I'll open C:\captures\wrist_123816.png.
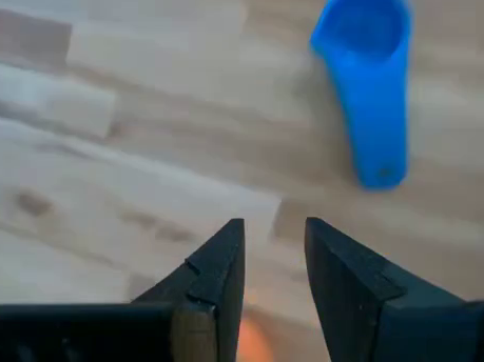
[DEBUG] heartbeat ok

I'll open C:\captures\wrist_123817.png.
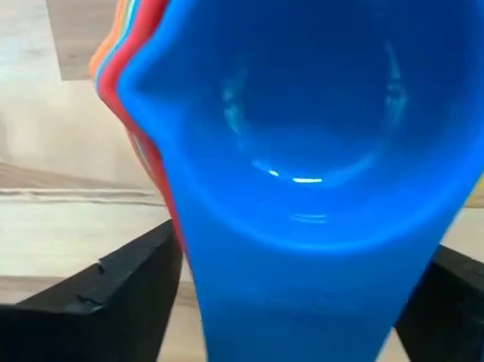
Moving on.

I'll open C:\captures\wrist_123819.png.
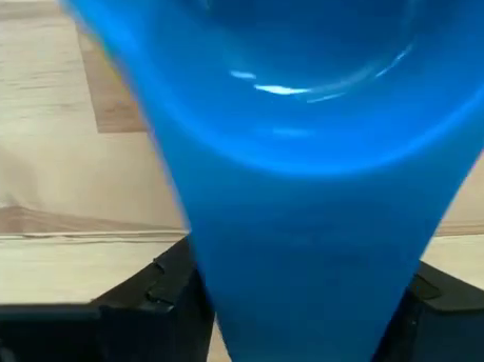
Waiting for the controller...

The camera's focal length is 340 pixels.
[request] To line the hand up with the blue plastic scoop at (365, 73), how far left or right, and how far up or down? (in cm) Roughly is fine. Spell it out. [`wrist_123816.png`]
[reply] Six centimetres right / four centimetres up.
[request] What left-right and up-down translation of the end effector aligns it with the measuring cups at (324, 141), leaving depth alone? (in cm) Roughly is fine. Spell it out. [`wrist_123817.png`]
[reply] One centimetre right / three centimetres up.
